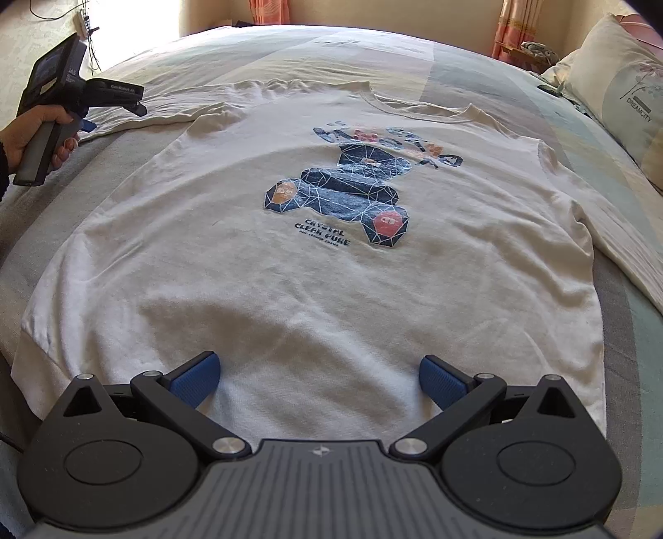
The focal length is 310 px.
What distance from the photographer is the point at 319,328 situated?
0.511ft

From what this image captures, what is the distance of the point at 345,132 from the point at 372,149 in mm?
41

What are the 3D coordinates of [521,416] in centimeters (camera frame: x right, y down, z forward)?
(5.1, 3.3, 6.1)

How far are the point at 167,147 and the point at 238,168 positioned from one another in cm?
10.2

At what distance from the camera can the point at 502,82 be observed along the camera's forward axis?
1.824ft

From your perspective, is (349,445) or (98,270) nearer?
(349,445)

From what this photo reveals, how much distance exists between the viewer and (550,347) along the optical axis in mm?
150

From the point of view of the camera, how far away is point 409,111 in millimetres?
339

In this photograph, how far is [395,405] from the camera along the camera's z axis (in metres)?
0.134

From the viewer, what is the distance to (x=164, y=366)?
0.472ft

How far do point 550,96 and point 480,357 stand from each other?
1.007m

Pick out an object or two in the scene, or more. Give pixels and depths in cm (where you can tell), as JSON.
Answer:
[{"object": "pillow", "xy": [622, 83]}, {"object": "white sweatshirt", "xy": [257, 257], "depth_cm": 18.5}]

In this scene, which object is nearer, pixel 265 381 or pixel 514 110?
pixel 265 381

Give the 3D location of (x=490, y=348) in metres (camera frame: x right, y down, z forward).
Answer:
(0.095, 0.036, 0.152)

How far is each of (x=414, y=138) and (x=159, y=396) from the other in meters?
0.313

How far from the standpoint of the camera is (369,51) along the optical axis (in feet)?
1.949

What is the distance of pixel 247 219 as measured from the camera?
207 millimetres

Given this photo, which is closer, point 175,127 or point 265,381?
point 265,381
